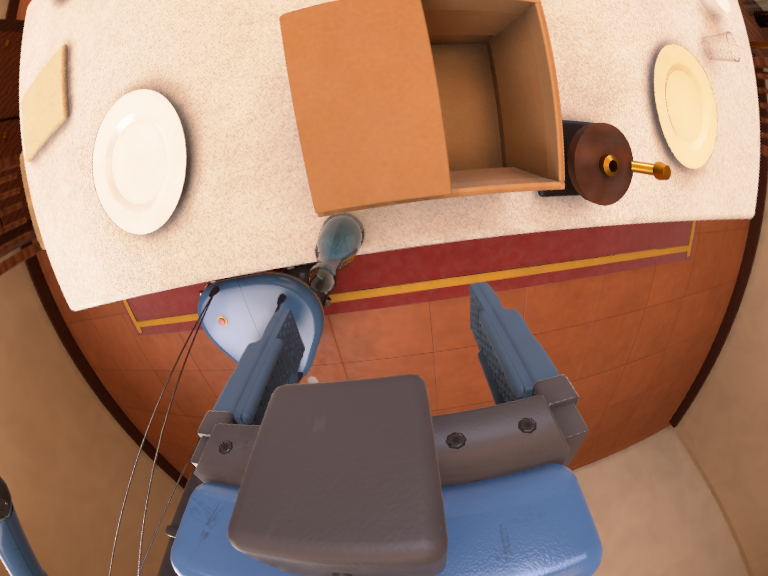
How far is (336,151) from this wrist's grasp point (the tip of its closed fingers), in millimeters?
150

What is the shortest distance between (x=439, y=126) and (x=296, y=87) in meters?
0.123

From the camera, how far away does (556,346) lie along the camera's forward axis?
1.480 m

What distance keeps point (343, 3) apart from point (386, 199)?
181 millimetres

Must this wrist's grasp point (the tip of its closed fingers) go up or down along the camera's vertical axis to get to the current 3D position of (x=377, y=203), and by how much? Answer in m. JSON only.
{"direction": "up", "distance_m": 0.088}

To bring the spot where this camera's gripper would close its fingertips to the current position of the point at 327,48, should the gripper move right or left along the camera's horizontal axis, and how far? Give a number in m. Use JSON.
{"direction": "left", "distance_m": 0.045}

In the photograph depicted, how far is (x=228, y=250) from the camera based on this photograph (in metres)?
0.438

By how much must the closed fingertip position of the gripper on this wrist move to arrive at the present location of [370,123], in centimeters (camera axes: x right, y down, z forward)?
(-1.0, -14.9, 5.5)

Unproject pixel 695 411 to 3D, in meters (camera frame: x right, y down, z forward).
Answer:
(3.512, 1.392, 1.769)

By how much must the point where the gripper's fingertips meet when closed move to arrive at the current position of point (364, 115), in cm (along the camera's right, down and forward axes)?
(-1.5, -15.5, 5.2)

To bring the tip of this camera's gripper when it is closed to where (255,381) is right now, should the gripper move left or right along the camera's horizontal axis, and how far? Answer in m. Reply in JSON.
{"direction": "left", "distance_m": 0.049}

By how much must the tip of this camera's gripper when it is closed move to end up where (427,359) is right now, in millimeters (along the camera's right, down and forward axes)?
(228, 356, 1342)

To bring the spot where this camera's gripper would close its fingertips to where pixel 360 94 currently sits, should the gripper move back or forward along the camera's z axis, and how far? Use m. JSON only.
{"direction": "forward", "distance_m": 0.044}

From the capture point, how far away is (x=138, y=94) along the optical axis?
0.948ft

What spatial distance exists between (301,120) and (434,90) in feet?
0.364

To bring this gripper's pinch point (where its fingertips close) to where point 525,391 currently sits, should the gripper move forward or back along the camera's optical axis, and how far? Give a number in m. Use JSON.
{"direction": "back", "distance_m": 0.076}

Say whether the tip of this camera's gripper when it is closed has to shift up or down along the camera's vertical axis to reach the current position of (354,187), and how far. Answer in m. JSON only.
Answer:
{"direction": "up", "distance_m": 0.101}

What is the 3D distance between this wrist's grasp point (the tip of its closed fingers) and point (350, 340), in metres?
1.319

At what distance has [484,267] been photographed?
4.081 feet

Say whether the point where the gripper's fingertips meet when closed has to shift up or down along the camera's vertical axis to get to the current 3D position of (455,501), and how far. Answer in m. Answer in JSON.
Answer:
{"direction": "down", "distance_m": 0.026}
